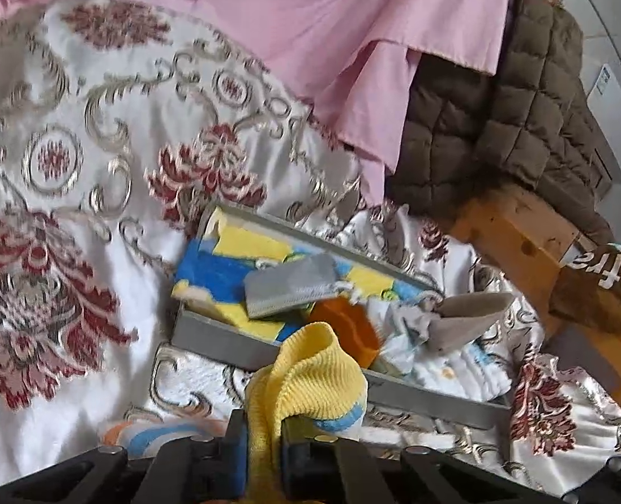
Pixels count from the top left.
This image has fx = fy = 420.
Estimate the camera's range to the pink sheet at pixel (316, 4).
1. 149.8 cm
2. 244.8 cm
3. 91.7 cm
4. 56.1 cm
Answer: 3
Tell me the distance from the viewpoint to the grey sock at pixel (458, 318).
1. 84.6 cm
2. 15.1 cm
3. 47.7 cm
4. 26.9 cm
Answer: 3
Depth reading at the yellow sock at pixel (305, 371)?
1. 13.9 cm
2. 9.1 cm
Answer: 1
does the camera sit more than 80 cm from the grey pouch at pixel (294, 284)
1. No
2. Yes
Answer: 1
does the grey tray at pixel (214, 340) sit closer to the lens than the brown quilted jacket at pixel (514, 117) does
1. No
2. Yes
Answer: 2
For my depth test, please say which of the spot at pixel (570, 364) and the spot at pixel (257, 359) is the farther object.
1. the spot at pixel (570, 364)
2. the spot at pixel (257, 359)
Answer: 1
